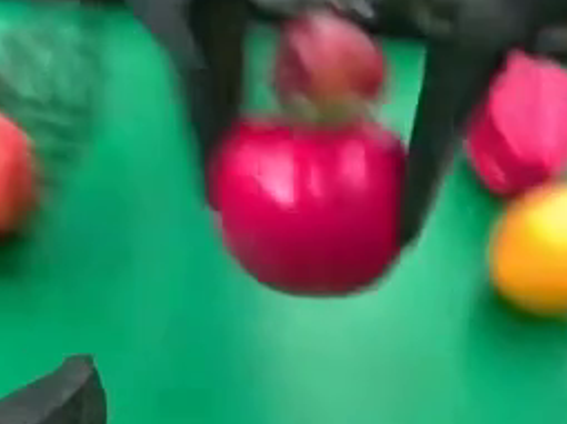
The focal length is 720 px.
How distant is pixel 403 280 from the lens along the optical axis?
38.0 centimetres

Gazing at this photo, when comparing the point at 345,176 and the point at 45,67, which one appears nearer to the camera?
the point at 345,176

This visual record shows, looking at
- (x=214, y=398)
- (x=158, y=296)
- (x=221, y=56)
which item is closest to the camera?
(x=221, y=56)

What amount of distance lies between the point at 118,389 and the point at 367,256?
0.460 ft

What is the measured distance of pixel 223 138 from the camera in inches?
10.27

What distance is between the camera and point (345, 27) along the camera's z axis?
1.525 ft

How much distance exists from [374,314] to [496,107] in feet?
0.491

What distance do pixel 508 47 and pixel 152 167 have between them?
0.266 meters

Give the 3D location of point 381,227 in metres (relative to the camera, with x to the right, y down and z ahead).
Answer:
(0.032, 0.005, 0.234)

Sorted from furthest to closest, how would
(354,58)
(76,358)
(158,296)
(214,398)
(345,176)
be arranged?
(354,58) > (158,296) > (214,398) > (345,176) > (76,358)

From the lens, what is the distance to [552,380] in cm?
33.9

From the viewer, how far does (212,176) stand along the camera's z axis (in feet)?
0.851

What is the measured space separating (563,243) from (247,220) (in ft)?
0.566

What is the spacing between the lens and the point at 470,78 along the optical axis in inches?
8.37

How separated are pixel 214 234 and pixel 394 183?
175mm

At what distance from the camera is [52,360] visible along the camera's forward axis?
320 mm

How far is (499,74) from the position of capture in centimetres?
21.6

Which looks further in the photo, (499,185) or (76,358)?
(499,185)

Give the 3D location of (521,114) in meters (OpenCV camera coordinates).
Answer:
(0.136, -0.056, 0.418)

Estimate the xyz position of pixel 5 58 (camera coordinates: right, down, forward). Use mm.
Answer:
(-194, -106, 508)

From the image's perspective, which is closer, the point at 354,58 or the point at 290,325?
the point at 290,325

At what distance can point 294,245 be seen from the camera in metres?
0.234

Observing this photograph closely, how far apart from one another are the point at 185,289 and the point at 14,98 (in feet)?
0.654
